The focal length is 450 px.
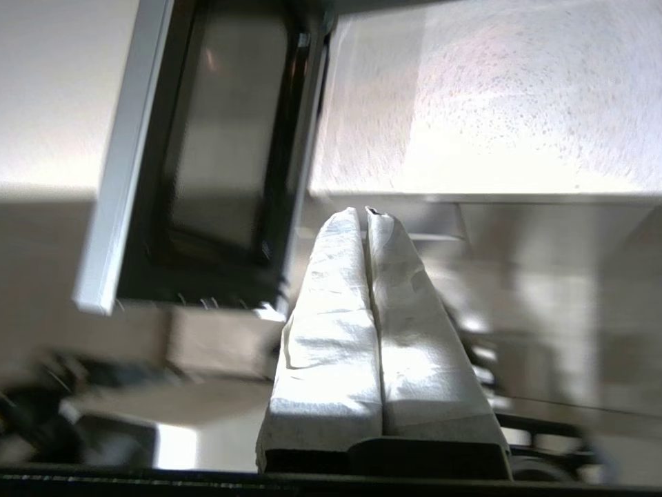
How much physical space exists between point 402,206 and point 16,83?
792 millimetres

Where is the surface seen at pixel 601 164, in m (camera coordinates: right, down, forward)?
(0.272, -0.084, 0.450)

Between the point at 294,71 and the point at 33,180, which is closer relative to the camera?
the point at 294,71

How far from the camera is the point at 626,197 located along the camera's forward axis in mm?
443

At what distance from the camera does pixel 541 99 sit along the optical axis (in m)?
0.48

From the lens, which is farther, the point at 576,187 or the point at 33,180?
the point at 33,180

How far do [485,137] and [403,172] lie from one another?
98mm

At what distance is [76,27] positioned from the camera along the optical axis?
780mm

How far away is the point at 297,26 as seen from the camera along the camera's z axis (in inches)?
21.36

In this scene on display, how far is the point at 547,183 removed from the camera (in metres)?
0.47

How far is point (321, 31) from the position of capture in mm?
561

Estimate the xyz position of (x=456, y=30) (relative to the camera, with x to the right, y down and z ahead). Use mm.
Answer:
(147, -254, 520)

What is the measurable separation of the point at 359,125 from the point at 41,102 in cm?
61.8

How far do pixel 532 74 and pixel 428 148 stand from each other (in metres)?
0.13

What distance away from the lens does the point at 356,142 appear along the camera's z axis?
55.2 cm

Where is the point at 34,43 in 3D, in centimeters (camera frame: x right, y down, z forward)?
(-56.3, -38.9, 82.1)

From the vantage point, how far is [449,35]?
522mm

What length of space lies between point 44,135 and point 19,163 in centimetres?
7.5

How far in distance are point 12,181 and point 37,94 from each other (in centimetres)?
16.6

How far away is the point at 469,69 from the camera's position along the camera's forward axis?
50.9 cm

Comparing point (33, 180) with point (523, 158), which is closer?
point (523, 158)
